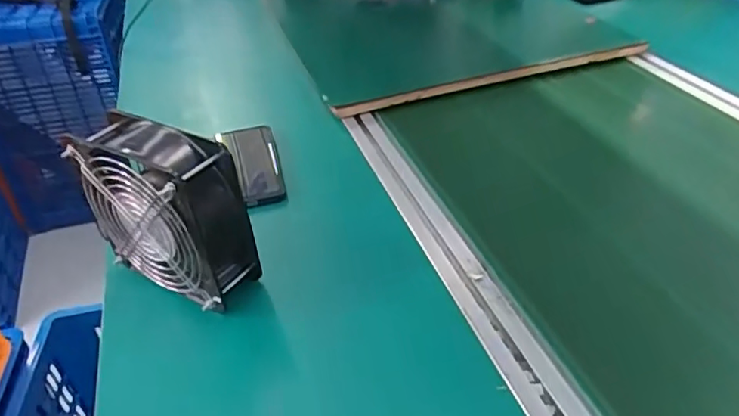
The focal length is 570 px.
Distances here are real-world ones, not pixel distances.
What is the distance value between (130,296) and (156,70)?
2.002 ft

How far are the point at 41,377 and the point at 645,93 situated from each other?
104.3cm

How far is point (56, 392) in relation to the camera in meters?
0.949

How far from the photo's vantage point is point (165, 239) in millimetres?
467

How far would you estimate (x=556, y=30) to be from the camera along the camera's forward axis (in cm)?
109.6

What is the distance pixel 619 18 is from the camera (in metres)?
1.101

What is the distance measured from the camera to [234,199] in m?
0.483

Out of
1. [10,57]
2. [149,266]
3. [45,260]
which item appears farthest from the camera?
[45,260]

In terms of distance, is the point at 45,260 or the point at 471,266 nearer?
the point at 471,266

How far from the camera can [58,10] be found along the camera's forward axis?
58.94 inches

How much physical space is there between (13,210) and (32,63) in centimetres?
50.3

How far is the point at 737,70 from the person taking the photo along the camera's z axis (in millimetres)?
1094

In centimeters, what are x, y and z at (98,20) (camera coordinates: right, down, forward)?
(-74.6, -51.7, 155.2)

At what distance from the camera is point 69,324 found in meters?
0.966

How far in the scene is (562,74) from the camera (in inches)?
31.92

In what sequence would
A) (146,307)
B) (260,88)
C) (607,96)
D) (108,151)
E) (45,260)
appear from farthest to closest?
(45,260) > (260,88) > (607,96) > (146,307) > (108,151)

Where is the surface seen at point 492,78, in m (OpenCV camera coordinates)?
(0.172, -0.182, 0.797)

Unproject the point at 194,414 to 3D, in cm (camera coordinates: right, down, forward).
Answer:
(-20.4, 24.0, 65.7)

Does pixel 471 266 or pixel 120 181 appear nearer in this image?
pixel 120 181

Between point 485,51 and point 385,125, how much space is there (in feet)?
1.675

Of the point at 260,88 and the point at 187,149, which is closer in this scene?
the point at 187,149

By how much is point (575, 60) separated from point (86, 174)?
2.188ft

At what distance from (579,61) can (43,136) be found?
1514 millimetres
